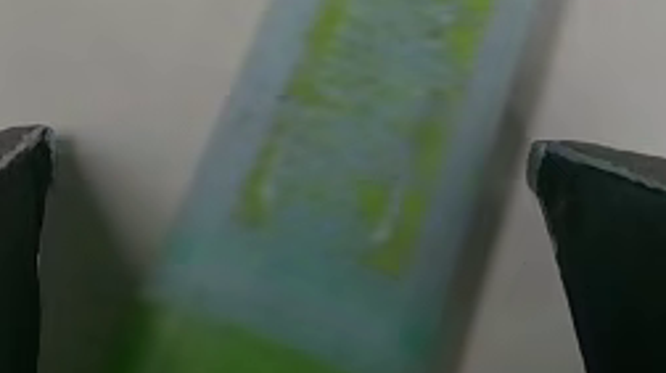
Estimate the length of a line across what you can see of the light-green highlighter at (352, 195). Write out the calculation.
Physical span ≈ 3.3 cm
Opposite edges: (216, 134), (486, 255)
Apparent span = √((486 - 216)² + (255 - 134)²) = 296 px
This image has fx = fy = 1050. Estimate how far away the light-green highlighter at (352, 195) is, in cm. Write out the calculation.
Distance = focal length · physical span / apparent span = 1050 · 3.3 / 296 = 11.7 cm
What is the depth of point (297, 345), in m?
0.094
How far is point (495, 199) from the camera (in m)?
0.116
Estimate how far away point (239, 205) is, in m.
0.101
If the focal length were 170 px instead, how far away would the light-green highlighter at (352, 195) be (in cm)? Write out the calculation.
Distance = focal length · physical span / apparent span = 170 · 3.3 / 296 = 1.9 cm
